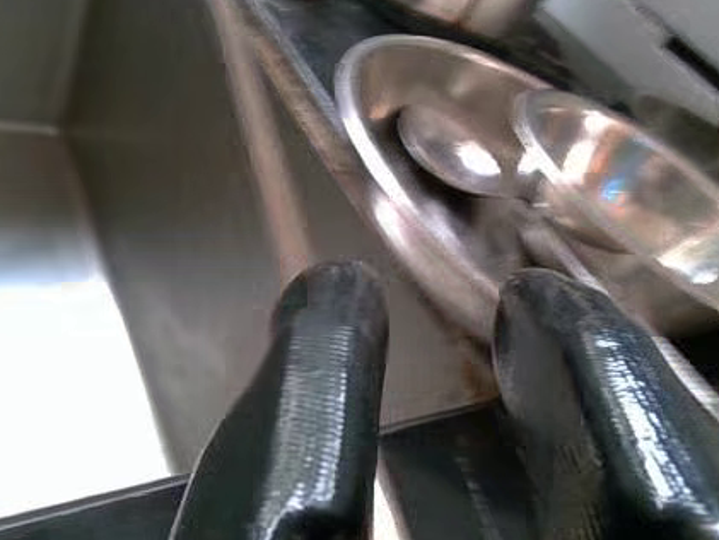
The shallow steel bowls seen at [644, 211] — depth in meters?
about 0.284 m
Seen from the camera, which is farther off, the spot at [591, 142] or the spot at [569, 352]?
the spot at [591, 142]
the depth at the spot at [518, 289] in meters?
about 0.094 m
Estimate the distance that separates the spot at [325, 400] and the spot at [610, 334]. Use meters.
about 0.031 m
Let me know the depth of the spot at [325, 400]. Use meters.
about 0.065 m
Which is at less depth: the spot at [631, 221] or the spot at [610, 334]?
the spot at [610, 334]
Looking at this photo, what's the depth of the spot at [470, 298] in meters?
about 0.189 m
